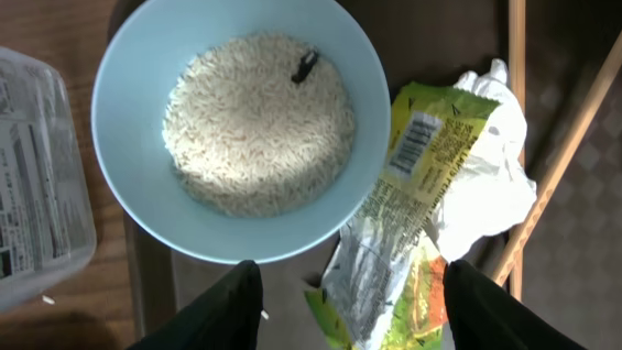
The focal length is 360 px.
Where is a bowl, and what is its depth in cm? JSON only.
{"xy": [224, 3], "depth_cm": 15.9}
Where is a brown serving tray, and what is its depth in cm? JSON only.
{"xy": [614, 268], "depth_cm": 20.3}
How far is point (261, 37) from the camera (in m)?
0.183
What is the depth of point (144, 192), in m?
0.153
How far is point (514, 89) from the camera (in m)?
0.189
